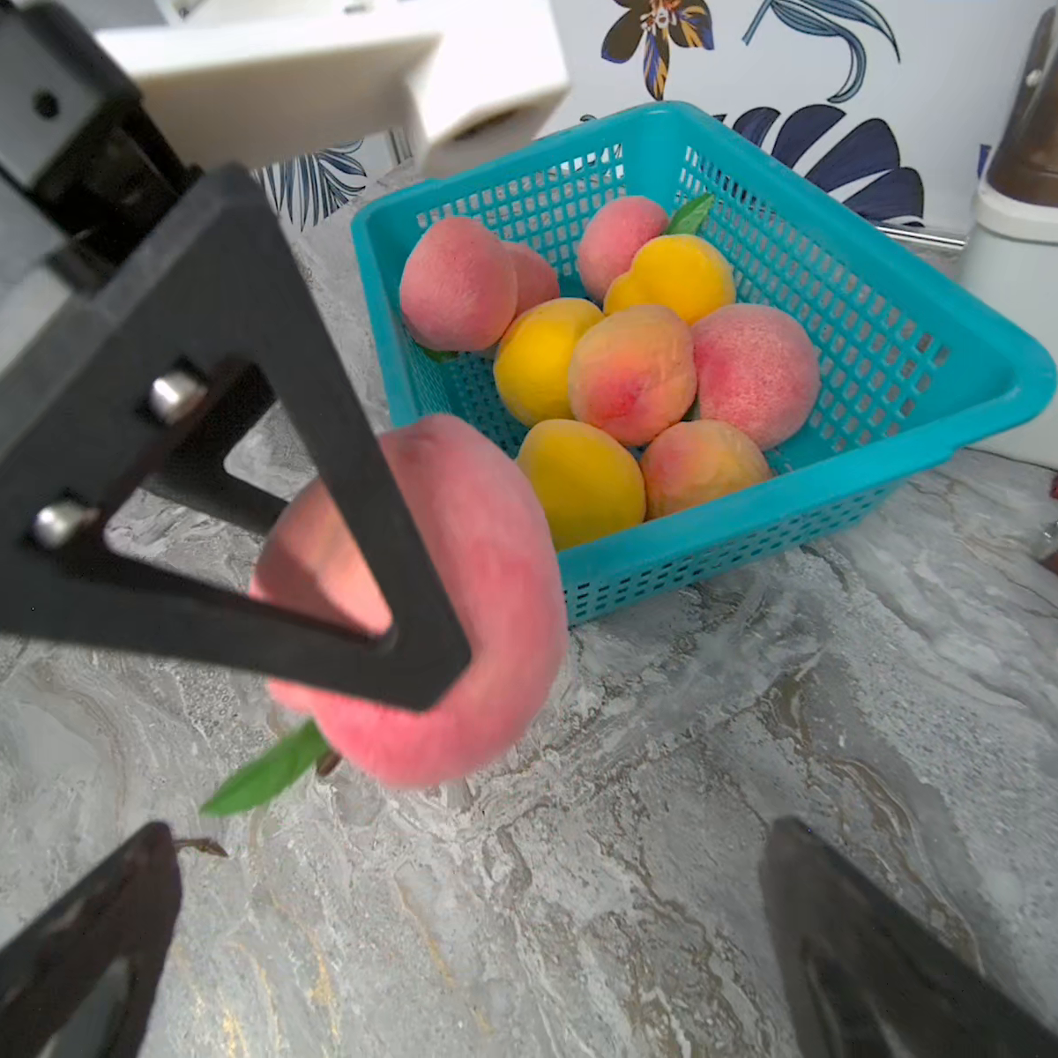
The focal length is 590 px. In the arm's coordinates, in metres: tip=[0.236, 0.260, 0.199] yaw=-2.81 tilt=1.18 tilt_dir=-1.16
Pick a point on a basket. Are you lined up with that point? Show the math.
Basket: pixel (935, 372)
Where the gripper would land, going straight down: (565, 981)
Error right in the image ≈ 0.194 m
Error up in the image ≈ 0.203 m
Image right, in the arm's axes = (cos(yaw), sin(yaw)) = (cos(-2.81), sin(-2.81)) = (-0.946, -0.326)
Image up, in the arm's axes = (-sin(yaw), cos(yaw)) = (0.326, -0.946)
Move = error right · image right + error up · image up = 0.194 · (-0.946, -0.326) + 0.203 · (0.326, -0.946) = (-0.117, -0.255) m
Target = tip + move = (0.236, 0.260) + (-0.117, -0.255) = (0.119, 0.005) m
Length of the move = √((-0.117)² + (-0.255)²) = 0.281 m
Lined up (within 0.02 m)? 0.281 ≥ 0.02, so no
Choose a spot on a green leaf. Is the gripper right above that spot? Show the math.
Green leaf: pixel (693, 211)
Where the gripper would land, going straight down: (565, 981)
Error right in the image ≈ 0.128 m
Error up in the image ≈ 0.392 m
Image right, in the arm's axes = (cos(yaw), sin(yaw)) = (cos(-2.81), sin(-2.81)) = (-0.946, -0.326)
Image up, in the arm's axes = (-sin(yaw), cos(yaw)) = (0.326, -0.946)
Move = error right · image right + error up · image up = 0.128 · (-0.946, -0.326) + 0.392 · (0.326, -0.946) = (0.007, -0.413) m
Target = tip + move = (0.236, 0.260) + (0.007, -0.413) = (0.243, -0.153) m
Length of the move = √(0.007² + (-0.413)²) = 0.413 m
Lined up (within 0.02 m)? 0.413 ≥ 0.02, so no
